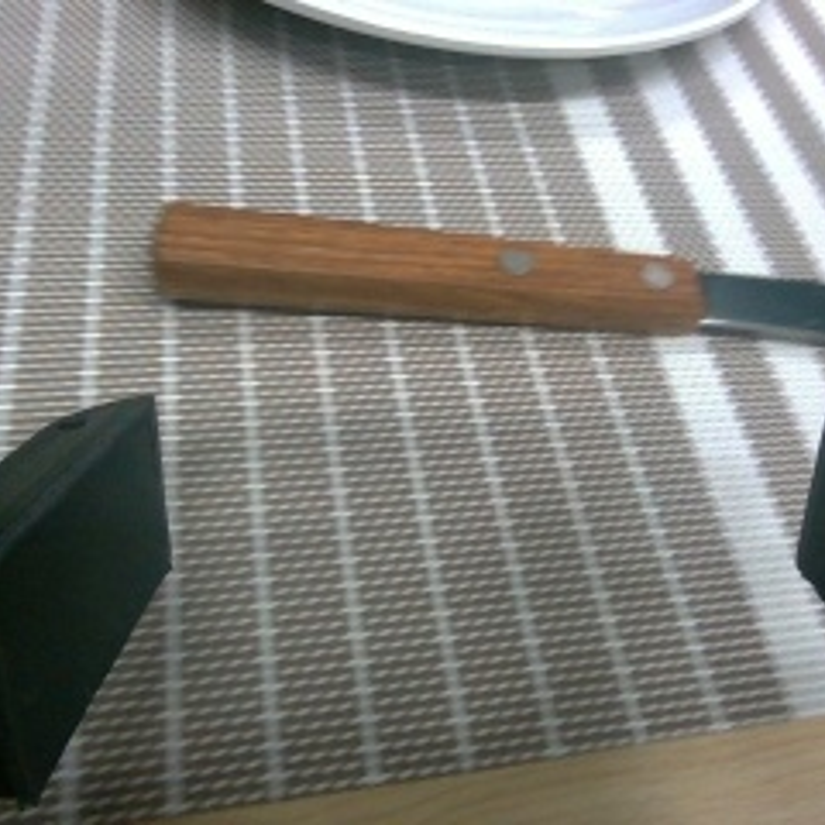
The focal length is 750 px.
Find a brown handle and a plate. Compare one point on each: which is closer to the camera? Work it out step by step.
Brown handle: pixel (242, 259), depth ~ 12.5 cm
Plate: pixel (534, 39), depth ~ 15.9 cm
Compare the depths: 12.5 < 15.9
Closer: brown handle
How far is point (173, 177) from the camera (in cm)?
14.7
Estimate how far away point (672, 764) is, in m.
0.11
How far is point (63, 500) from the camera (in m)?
0.07
